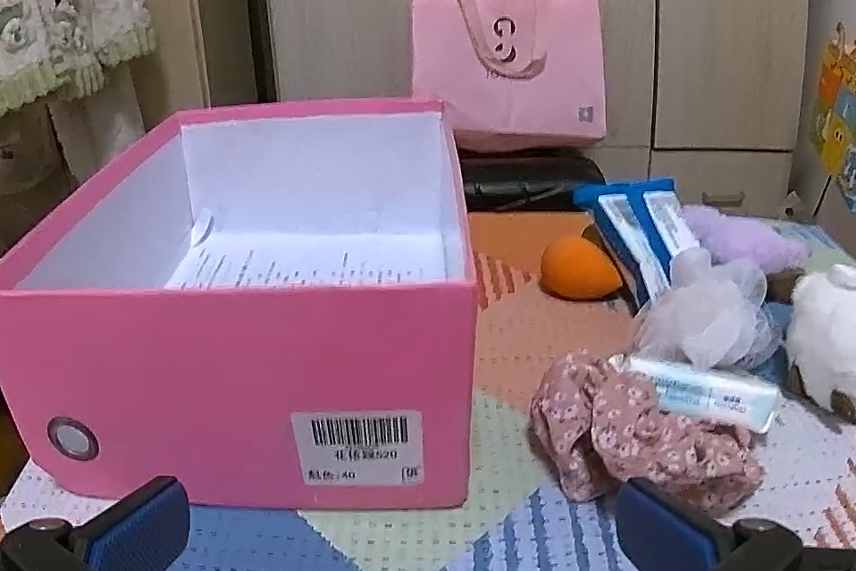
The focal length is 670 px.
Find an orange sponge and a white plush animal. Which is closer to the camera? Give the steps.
Orange sponge: pixel (578, 269), depth ≈ 41.6 cm
White plush animal: pixel (851, 346), depth ≈ 28.5 cm
Compare the depths: 28.5 < 41.6
Closer: white plush animal
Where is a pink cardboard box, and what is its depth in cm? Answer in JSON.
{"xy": [246, 314], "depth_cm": 22.9}
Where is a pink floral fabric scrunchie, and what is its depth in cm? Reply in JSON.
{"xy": [599, 423], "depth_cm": 26.5}
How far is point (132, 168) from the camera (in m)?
0.40
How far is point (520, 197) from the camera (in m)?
1.02
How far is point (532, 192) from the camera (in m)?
1.02
